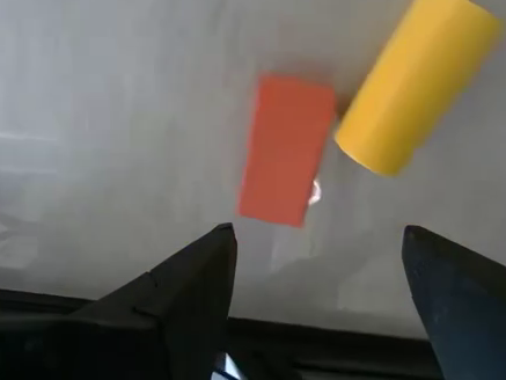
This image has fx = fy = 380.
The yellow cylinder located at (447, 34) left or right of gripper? right
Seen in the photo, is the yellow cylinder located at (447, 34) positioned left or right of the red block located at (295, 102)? right
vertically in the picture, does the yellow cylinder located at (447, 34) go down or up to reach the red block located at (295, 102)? down
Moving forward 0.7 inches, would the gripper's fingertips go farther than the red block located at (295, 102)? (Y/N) N
